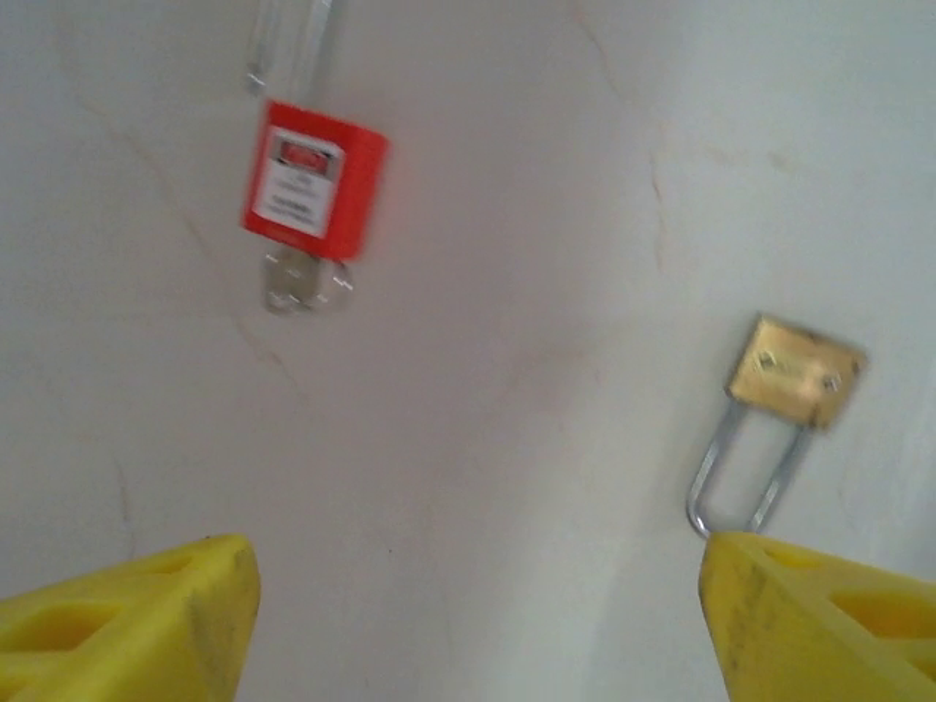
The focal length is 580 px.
With col = int(2 * x / width), which index would the red padlock at pixel (313, 176) get, column 0 or column 1? Answer in JSON.
Answer:
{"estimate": "column 0"}
If the gripper swept sideways toward the key at pixel (293, 280), which of its sides, left or right, would the gripper reach last, as seen from the camera? Answer in JSON.
Answer:
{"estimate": "left"}
